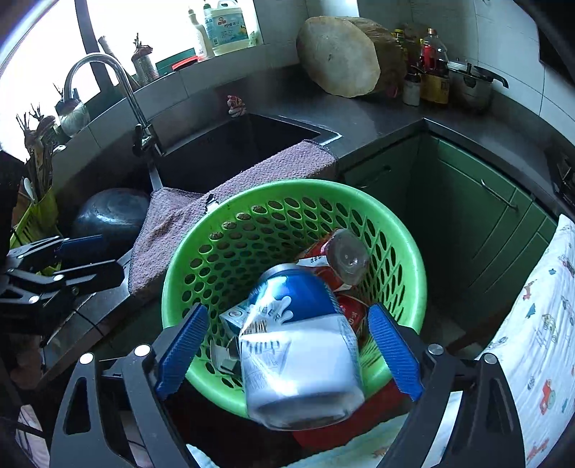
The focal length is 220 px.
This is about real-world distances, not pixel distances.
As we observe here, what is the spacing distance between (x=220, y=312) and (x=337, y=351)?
0.228 m

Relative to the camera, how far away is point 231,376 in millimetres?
192

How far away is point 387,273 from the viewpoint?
23.7 centimetres

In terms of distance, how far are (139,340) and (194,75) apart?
73.7 cm

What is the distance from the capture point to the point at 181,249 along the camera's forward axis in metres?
0.245

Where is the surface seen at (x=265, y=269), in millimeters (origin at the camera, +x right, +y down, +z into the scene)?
(-37, 41, 378)

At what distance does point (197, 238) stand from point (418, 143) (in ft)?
2.011

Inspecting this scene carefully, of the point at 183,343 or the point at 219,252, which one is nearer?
the point at 183,343

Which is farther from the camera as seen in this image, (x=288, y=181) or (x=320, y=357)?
(x=288, y=181)

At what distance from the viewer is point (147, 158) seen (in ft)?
1.770

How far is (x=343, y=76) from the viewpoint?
0.526 metres

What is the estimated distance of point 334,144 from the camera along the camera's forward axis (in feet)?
1.269

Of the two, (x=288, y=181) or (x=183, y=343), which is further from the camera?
(x=288, y=181)

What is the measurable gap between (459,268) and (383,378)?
75.2 cm

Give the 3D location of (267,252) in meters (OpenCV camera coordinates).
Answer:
(-0.030, 0.012, 0.358)

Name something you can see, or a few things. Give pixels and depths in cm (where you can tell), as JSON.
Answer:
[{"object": "plastic bottle", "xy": [347, 257], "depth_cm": 25.2}, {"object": "green perforated basket", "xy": [403, 230], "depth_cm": 20.4}, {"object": "cloth-covered table", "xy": [543, 324]}]

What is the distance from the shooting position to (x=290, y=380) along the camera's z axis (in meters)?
0.099

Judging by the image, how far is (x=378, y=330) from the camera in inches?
3.91
